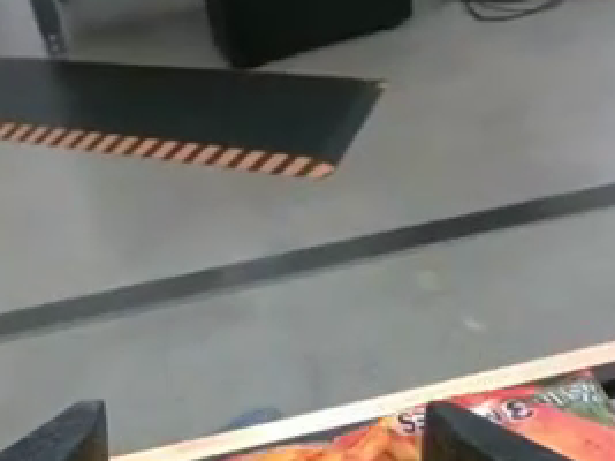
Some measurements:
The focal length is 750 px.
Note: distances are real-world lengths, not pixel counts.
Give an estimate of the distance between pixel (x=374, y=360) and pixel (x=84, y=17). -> 1.85m
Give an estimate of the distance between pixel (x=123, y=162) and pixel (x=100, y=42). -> 0.73m
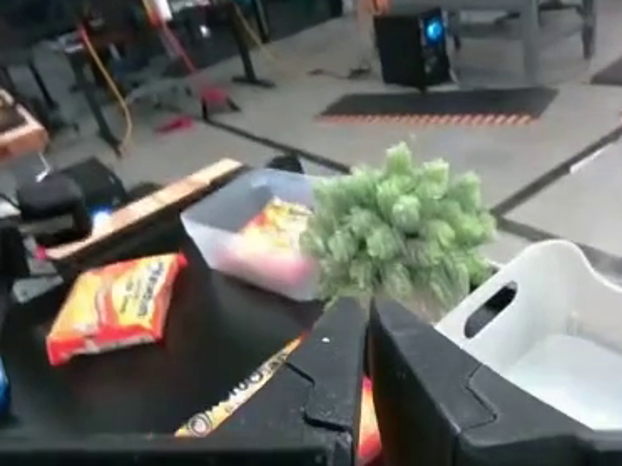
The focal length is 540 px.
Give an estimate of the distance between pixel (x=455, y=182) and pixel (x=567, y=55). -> 3.54m
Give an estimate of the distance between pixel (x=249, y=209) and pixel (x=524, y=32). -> 2.90m
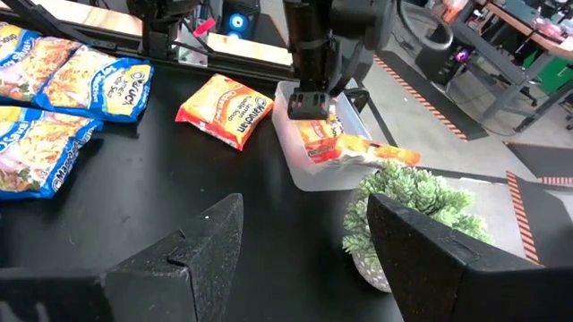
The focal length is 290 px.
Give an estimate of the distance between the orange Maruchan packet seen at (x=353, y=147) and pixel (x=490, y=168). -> 2.51m
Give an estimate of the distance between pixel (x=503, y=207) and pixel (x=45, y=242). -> 2.46m
